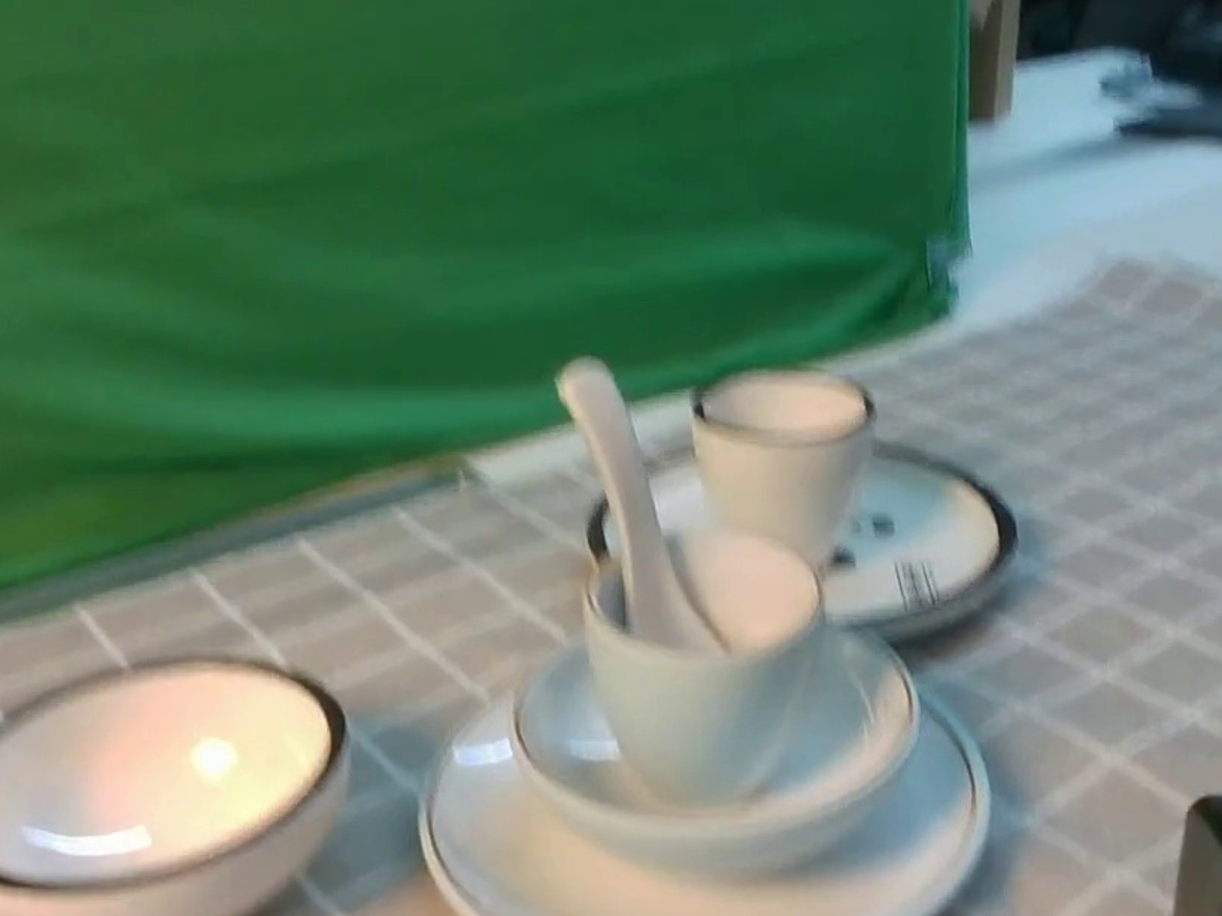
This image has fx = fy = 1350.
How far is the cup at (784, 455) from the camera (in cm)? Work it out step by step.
Real size: about 7.3 cm
Opposite edges: (693, 424), (859, 482)
Apparent size = sqrt((859 - 693)^2 + (482 - 424)^2) = 176 px
Distance = focal length * real size / apparent size = 1350 * 7.3 / 176 = 56.0 cm
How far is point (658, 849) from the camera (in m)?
0.377
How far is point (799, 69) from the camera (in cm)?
78.6
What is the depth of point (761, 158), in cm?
78.9
